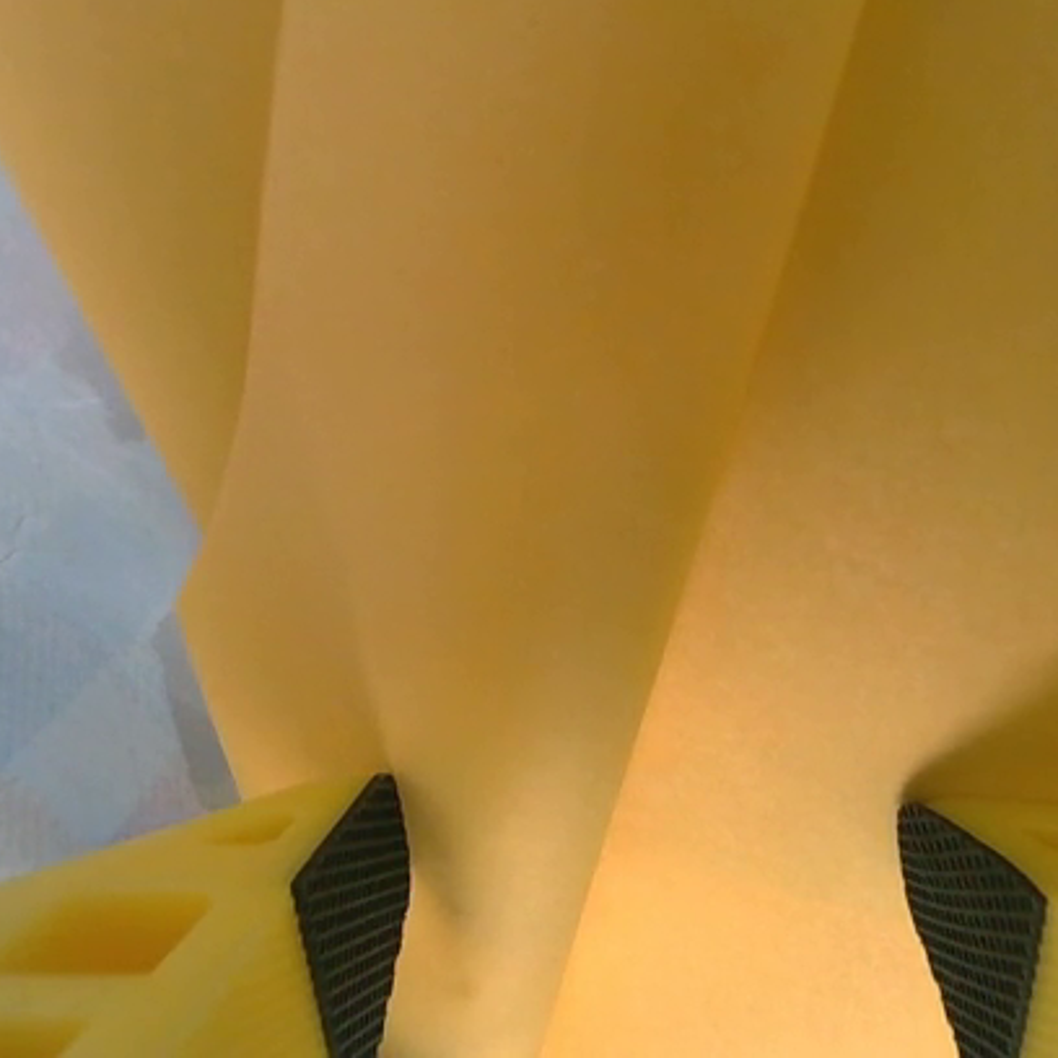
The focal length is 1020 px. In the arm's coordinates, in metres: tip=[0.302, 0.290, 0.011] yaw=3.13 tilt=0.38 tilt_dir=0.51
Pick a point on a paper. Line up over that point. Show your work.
Paper: at (691, 281)
Where the gripper would land: (682, 784)
Offset right in the picture ≈ 0.000 m
Offset up in the picture ≈ 0.055 m
Picture right, in the arm's axes = (cos(yaw), sin(yaw)) = (cos(3.13), sin(3.13)) = (-1.000, 0.012)
Picture up, in the arm's axes = (-sin(yaw), cos(yaw)) = (-0.012, -1.000)
Move = offset right · picture right + offset up · picture up = 0.000 · (-1.000, 0.012) + 0.055 · (-0.012, -1.000) = (-0.001, -0.055) m
Target = tip + move = (0.302, 0.290) + (-0.001, -0.055) = (0.301, 0.235) m
Length of the move = √((-0.001)² + (-0.055)²) = 0.055 m
Lined up before the move (within 0.02 m)? 0.055 ≥ 0.02, so no
